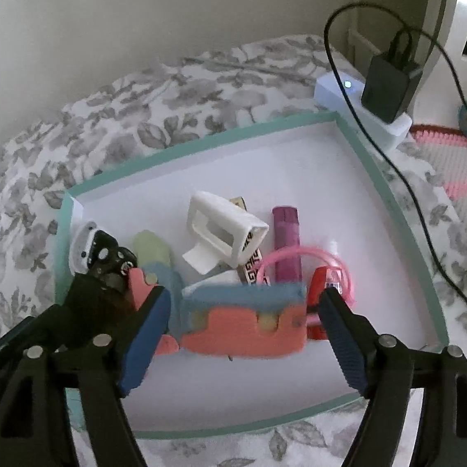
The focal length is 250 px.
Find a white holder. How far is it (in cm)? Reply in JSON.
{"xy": [208, 208], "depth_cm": 16.5}
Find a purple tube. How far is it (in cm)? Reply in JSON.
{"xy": [286, 219], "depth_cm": 19.6}
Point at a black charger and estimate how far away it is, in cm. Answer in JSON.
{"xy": [393, 76], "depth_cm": 16.7}
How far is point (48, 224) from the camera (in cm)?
24.2
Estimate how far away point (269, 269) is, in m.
0.182
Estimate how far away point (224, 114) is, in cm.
27.4
